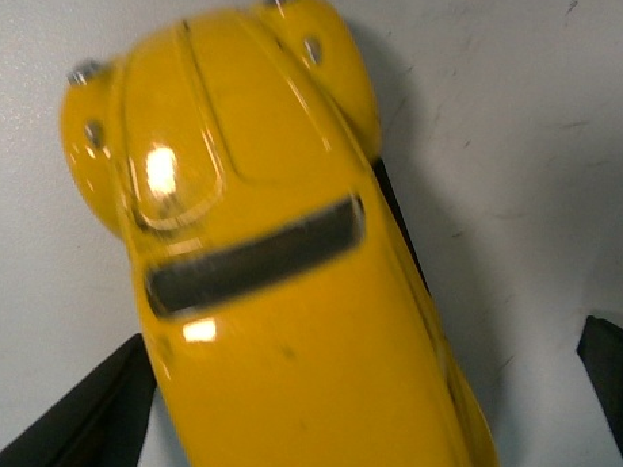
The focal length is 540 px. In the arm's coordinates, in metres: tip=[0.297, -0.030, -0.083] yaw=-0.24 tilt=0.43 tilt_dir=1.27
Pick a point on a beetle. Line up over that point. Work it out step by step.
Beetle: at (271, 297)
Where the gripper would land: (342, 342)
Gap right in the picture ≈ -0.013 m
Gap up in the picture ≈ 0.014 m
Picture right, in the arm's axes = (cos(yaw), sin(yaw)) = (cos(-0.24), sin(-0.24)) = (0.971, -0.238)
Picture up, in the arm's axes = (-sin(yaw), cos(yaw)) = (0.238, 0.971)
Move = gap right * picture right + gap up * picture up = -0.013 * (0.971, -0.238) + 0.014 * (0.238, 0.971) = (-0.009, 0.017) m
Goal = tip + move = (0.297, -0.030) + (-0.009, 0.017) = (0.288, -0.013) m
Length of the move = sqrt((-0.009)^2 + 0.017^2) = 0.019 m
Already lined up (within 0.02 m)? 0.019 < 0.02, so yes
